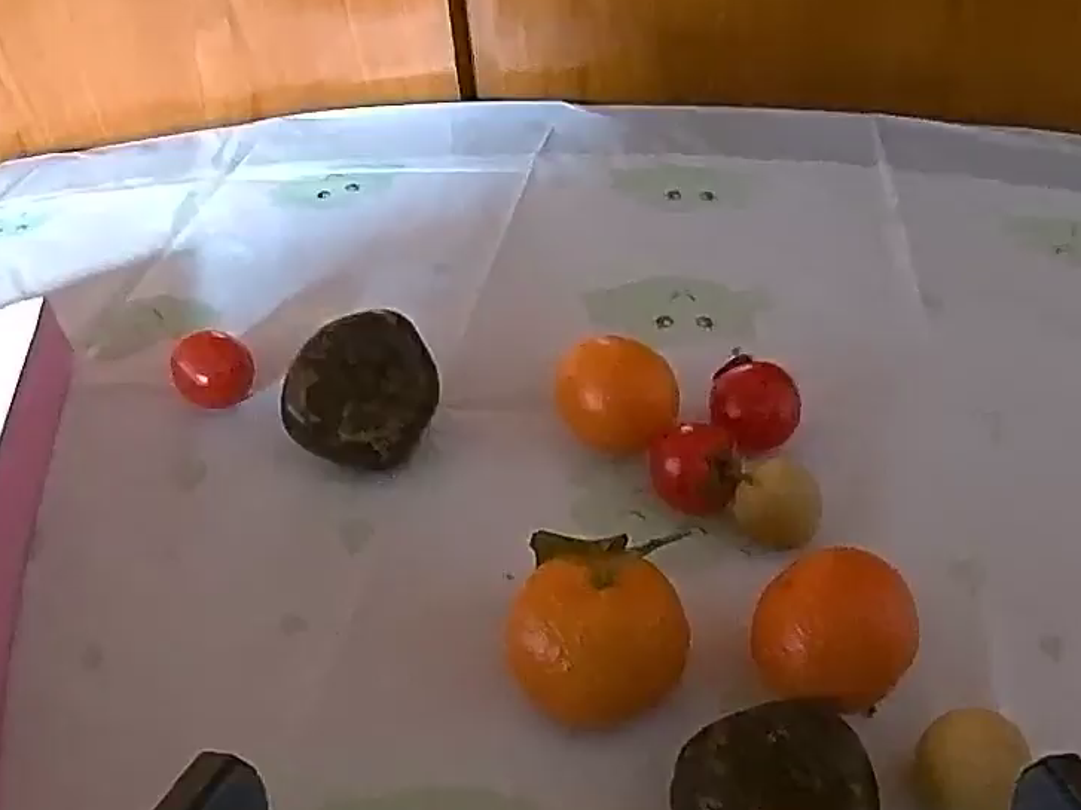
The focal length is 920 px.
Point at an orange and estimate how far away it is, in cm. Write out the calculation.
Position in the image: (834, 629)
Edges: (753, 609), (918, 643)
Size in pixels = sqrt((918 - 753)^2 + (643 - 609)^2) = 168 px
Physical size ≈ 3.9 cm
Depth = focal length * physical size / size in pixels = 920 * 3.9 / 168 = 21.4 cm
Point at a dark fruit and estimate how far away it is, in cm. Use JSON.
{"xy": [776, 797], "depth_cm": 17.6}
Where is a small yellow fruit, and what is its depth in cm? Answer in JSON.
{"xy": [967, 763], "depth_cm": 18.6}
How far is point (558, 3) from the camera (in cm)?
45.3
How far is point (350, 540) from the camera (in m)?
0.257
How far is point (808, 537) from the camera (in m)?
0.254
